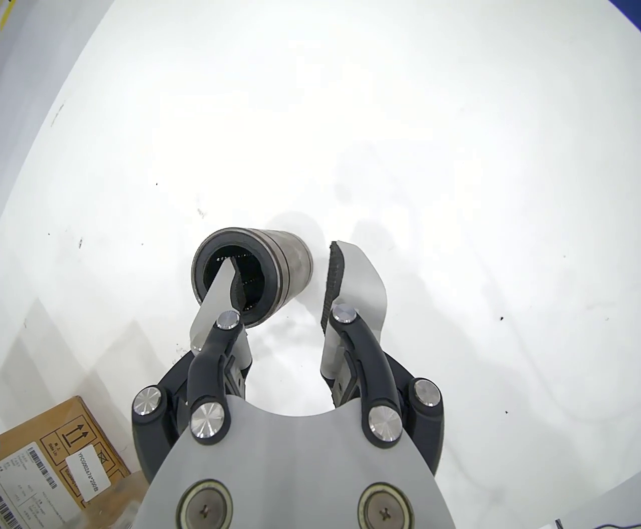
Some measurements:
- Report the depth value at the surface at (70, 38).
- Approximately 113.2cm.
